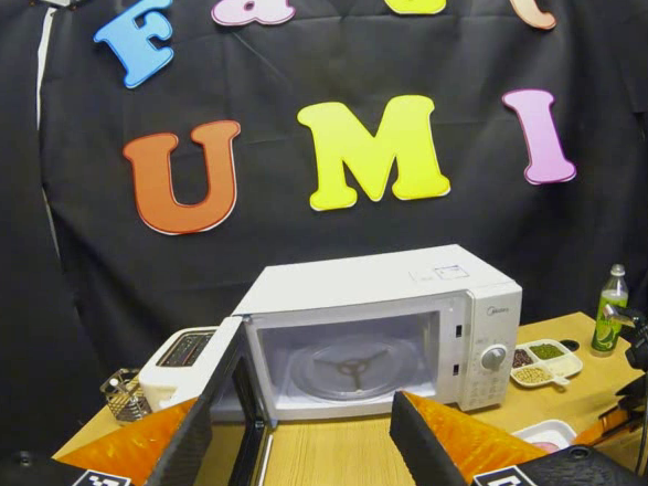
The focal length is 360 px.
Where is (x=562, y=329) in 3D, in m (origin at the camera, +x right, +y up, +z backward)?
(0.551, -0.220, -0.655)

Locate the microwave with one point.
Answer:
(376,323)

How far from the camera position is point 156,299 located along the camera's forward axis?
2.595ft

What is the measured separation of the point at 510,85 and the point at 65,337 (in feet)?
4.55

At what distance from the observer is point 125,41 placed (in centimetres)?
70.9

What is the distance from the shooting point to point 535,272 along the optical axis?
2.665 feet

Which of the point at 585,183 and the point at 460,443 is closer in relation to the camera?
the point at 460,443

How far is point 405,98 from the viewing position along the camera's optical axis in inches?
31.24

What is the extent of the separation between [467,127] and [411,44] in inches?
11.32

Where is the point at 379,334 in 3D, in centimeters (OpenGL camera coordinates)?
(10.4, -19.1, -62.9)

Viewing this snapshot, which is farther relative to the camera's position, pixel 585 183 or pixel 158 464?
pixel 585 183

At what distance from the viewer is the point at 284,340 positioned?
582 mm

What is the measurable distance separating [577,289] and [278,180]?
86.5 cm

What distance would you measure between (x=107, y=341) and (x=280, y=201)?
25.19 inches

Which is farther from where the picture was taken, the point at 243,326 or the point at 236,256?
the point at 236,256

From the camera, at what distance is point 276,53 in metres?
0.76

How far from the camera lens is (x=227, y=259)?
0.80 meters

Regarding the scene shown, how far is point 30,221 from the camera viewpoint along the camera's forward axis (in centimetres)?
65.9
